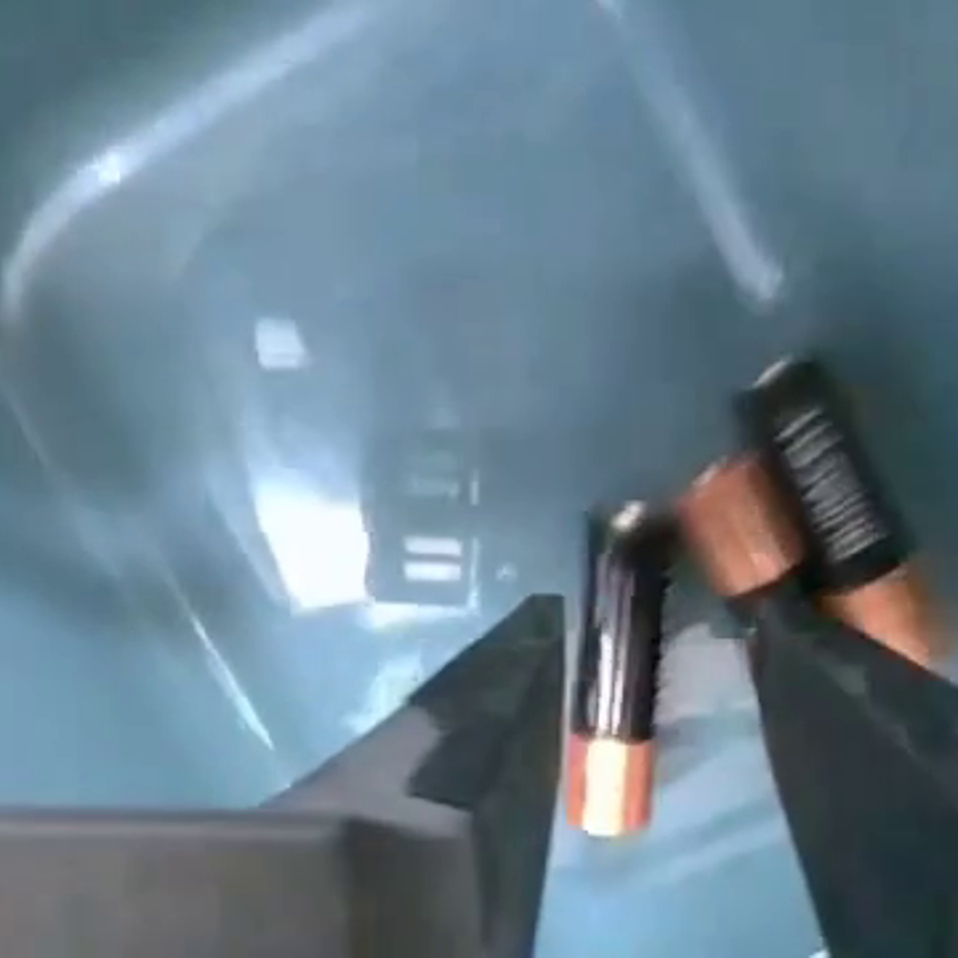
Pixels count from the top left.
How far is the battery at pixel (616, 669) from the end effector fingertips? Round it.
About 0.02 metres.
